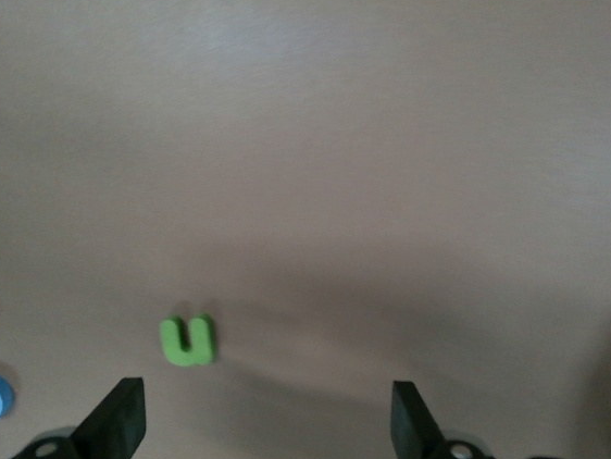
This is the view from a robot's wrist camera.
How far into the scene is the surface at 32,369, counting from the camera? Don't use digits.
two hundred thirteen millimetres
Is it more than 400 millimetres from the camera to the surface at 235,381? Answer yes or no.
no
How far from the camera would you say the surface at 172,297 is? Don't use digits.
two hundred four millimetres
Length of the straight line joining the surface at 172,297 and the surface at 32,369? Don't use digits.
eighty-seven millimetres
How far into the scene is the surface at 336,52, counting from the camera? Don't use digits.
one hundred eighty-four millimetres
What's the distance from my viewpoint to the surface at 385,401? Don't use digits.
two hundred eight millimetres
what depth is the surface at 299,28 at
Don't use digits.
one hundred eighty-three millimetres
